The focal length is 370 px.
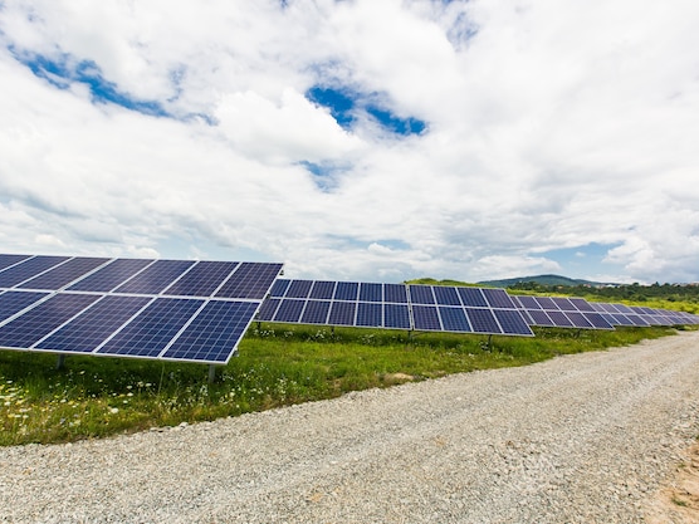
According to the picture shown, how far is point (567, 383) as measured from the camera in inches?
615

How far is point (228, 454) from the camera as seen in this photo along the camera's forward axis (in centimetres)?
814

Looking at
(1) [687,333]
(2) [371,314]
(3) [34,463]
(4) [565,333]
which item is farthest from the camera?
(1) [687,333]

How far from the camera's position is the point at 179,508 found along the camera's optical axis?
6194 millimetres

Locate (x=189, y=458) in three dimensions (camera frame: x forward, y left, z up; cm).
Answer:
(790, 343, -420)

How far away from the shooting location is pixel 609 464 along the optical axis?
8424 mm

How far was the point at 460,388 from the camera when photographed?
14.1 metres

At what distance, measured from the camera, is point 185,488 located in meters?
6.78

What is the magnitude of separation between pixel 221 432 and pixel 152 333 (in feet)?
17.1

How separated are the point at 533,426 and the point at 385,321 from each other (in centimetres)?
1281

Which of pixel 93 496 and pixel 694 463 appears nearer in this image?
pixel 93 496

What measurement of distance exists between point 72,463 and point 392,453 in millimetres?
6706

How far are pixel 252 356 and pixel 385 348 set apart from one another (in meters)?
7.41

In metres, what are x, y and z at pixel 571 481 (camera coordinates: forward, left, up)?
(7.62, -4.45, -4.43)

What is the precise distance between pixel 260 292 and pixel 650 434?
532 inches

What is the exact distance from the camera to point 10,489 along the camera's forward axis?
6453 millimetres

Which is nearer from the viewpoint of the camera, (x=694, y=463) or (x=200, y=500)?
(x=200, y=500)

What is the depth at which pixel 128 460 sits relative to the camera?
7694 mm

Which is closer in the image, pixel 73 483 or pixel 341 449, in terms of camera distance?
pixel 73 483

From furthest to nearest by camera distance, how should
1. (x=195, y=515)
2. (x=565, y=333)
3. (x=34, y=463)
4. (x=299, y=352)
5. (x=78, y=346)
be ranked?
1. (x=565, y=333)
2. (x=299, y=352)
3. (x=78, y=346)
4. (x=34, y=463)
5. (x=195, y=515)

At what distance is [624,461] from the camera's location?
8.57 m

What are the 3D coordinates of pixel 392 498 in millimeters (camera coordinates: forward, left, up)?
(6747, -773, -4262)

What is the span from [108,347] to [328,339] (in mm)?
13144
